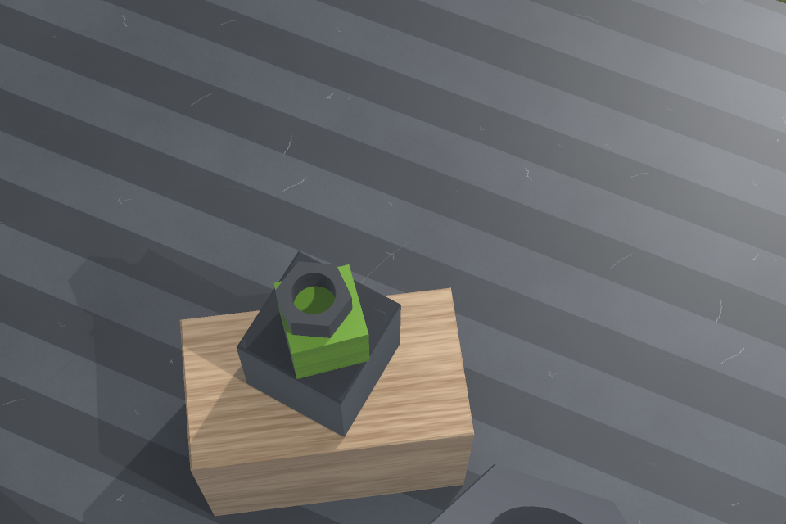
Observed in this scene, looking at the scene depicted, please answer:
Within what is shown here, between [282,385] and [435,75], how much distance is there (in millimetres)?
201

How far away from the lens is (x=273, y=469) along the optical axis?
0.449 m

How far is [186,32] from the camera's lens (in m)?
0.585

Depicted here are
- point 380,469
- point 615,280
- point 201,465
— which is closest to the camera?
point 201,465

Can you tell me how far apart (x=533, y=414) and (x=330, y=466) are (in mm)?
97

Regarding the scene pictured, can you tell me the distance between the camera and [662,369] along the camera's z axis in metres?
0.523

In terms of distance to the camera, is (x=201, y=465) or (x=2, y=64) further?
(x=2, y=64)

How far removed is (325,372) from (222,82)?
8.10 inches

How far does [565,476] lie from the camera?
19.90 inches

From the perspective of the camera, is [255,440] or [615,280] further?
[615,280]

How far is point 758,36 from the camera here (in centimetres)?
58.5

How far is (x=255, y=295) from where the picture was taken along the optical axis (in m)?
0.535

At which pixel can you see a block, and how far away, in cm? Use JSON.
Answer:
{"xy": [308, 456], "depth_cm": 44.0}

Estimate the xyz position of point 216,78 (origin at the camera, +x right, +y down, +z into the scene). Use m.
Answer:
(-0.076, -0.079, 0.575)

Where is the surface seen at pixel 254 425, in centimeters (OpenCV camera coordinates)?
(-4.6, 5.4, 44.2)

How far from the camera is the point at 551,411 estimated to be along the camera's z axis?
516mm

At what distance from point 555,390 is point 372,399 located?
0.102 m

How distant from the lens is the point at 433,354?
452 millimetres
